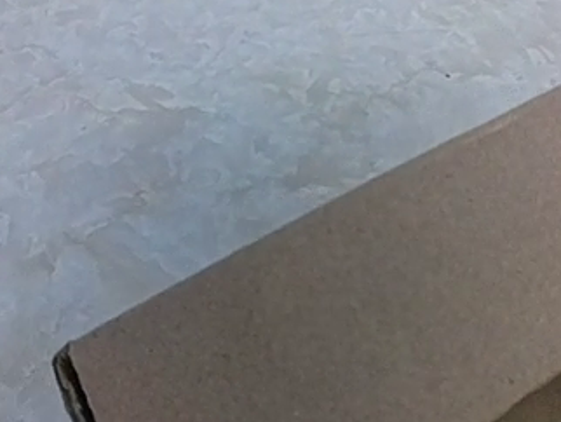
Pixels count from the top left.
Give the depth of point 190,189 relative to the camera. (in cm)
32 cm.
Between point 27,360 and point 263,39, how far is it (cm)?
23 cm.
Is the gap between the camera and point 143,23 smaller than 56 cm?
Yes.
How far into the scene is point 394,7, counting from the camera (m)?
0.41 m.
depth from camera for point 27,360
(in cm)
26 cm.
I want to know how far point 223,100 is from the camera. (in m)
0.35 m.
